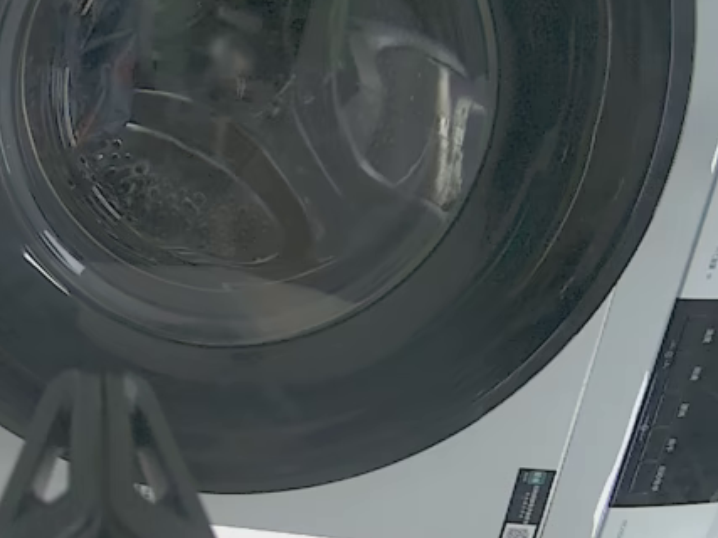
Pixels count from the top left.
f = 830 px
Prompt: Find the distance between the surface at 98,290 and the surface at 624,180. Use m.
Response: Roughly 0.313 meters.

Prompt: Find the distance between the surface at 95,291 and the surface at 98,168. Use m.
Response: Roughly 0.081 meters.

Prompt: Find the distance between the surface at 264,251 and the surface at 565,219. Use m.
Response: Roughly 0.171 meters.

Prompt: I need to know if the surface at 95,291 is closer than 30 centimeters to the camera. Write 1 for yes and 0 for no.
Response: 0

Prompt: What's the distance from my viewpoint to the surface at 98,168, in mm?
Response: Close to 517 millimeters.

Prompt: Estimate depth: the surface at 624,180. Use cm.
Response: Estimated at 50.0 centimeters.

